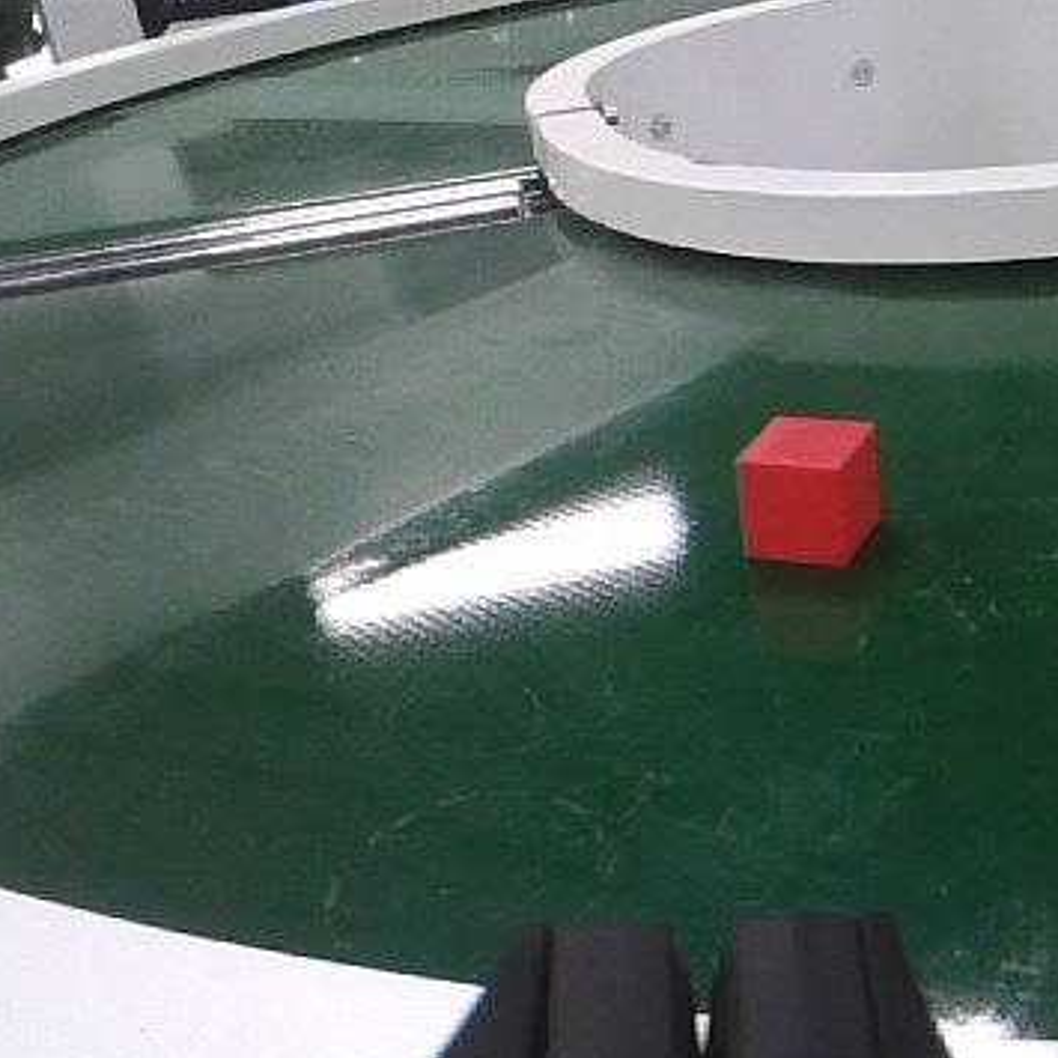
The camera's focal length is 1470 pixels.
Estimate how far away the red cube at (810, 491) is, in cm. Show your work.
Physical span: about 4.9 cm
Edge pixels: (810, 415), (810, 564)
Span in the image = 564 - 415 = 149 px
Distance = focal length * physical span / span in the image = 1470 * 4.9 / 149 = 48.3 cm
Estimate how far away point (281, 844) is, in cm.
37.0
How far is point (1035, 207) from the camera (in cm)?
65.6
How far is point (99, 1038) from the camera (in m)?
0.264
